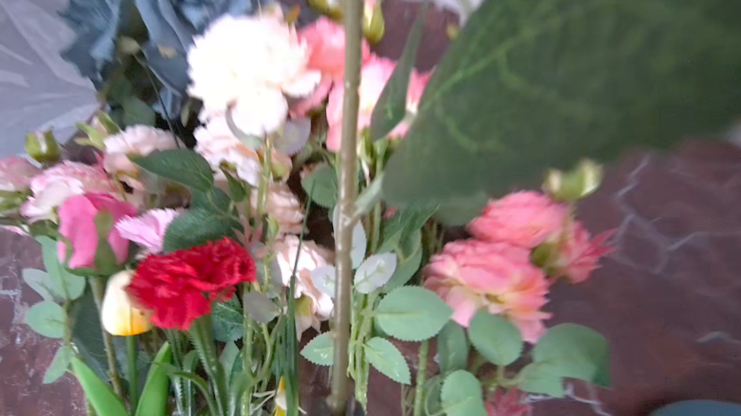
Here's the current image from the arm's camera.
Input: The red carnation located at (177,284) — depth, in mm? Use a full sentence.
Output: The red carnation located at (177,284) appears at a camera distance of 172 millimeters.
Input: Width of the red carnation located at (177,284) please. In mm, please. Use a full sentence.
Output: The physical width of the red carnation located at (177,284) comes out to 36 millimeters.
